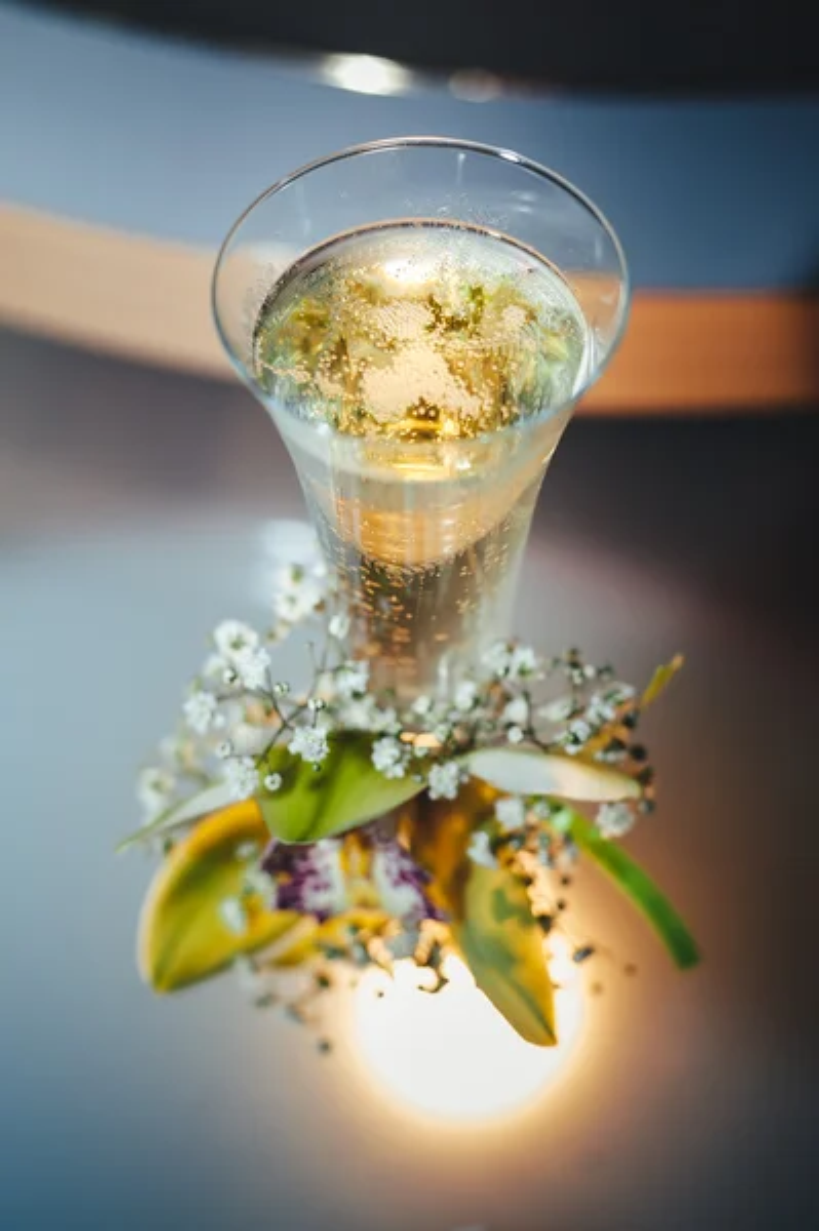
Input: Teleop here, how wide is the tall glass so I can set the jaws?
1. 1.0 cm
2. 6.9 cm
3. 3.6 cm
4. 1.9 cm
Output: 2
Input: Find the true width of the glass rim.
1. 13.3 cm
2. 24.2 cm
3. 7.3 cm
4. 44.1 cm
Output: 3
Input: distance from the glass rim at column 466, row 148 to the tall glass at column 419, row 372?
1. 1.8 cm
2. 4.6 cm
3. 7.3 cm
4. 2.9 cm
Output: 2
Input: I want to know how far the white flower cluster is from the camera.
1. 37.4 cm
2. 17.5 cm
Output: 1
